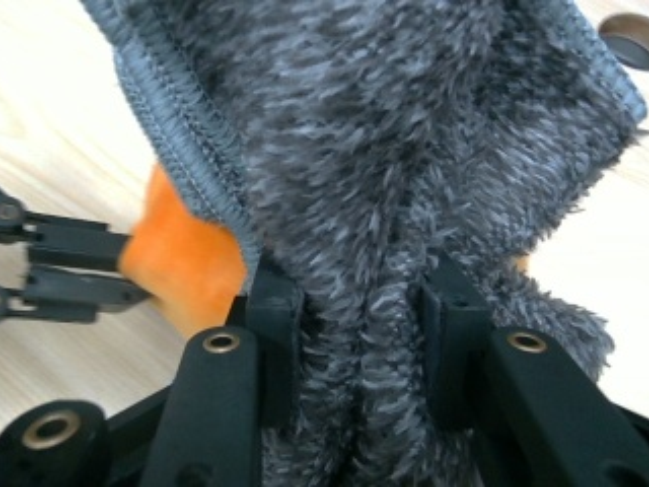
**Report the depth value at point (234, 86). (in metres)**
0.079 metres

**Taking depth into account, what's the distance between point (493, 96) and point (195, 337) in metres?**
0.076 metres

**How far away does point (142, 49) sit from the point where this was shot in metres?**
0.077 metres

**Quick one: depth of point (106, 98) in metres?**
0.251 metres

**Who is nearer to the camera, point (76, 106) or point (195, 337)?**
point (195, 337)

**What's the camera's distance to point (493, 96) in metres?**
0.093 metres

